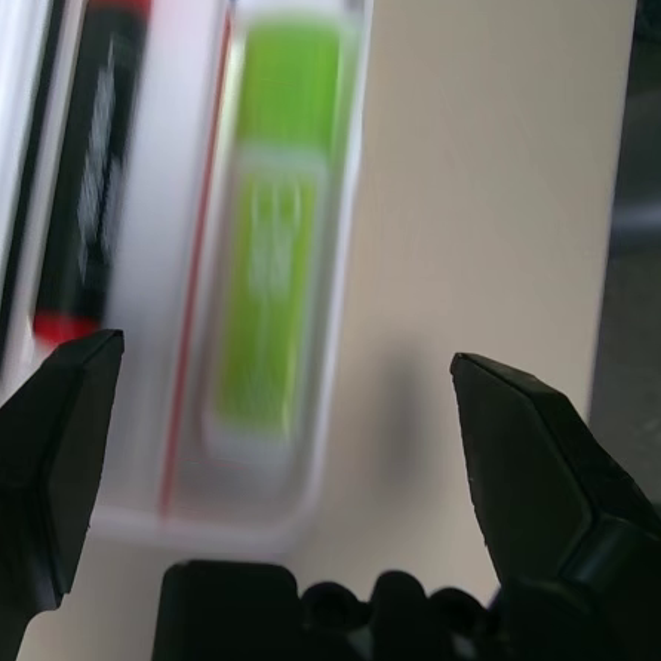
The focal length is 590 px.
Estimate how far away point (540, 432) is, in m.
0.090
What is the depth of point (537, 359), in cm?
14.6
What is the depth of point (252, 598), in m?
0.062
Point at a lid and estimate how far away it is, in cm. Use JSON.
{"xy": [289, 95], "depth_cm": 14.6}
